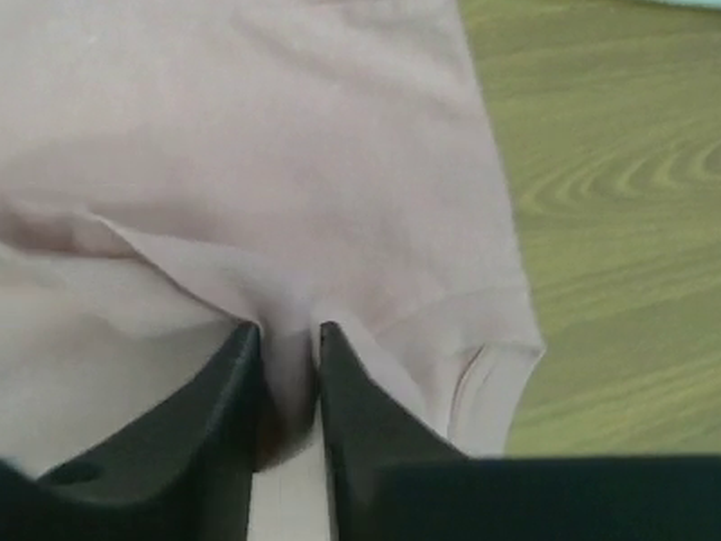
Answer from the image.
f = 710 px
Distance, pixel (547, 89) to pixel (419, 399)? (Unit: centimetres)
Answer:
13.9 centimeters
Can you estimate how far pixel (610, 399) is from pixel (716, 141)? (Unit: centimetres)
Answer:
13.1 centimeters
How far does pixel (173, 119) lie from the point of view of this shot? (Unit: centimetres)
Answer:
23.8 centimeters
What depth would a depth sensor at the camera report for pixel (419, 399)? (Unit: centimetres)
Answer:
28.1 centimeters
